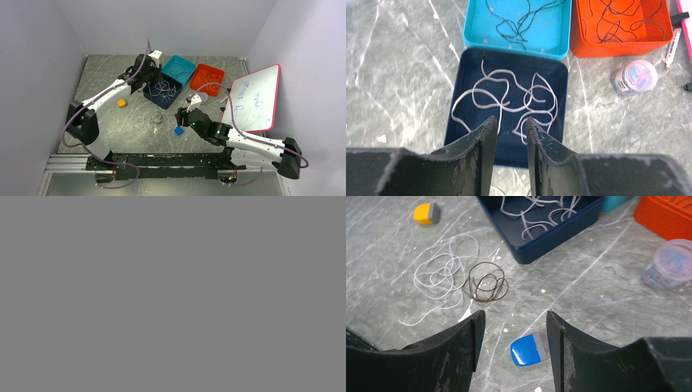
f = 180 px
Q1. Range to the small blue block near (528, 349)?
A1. About 269 mm

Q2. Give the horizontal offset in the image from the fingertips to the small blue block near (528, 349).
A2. Right: 15 mm

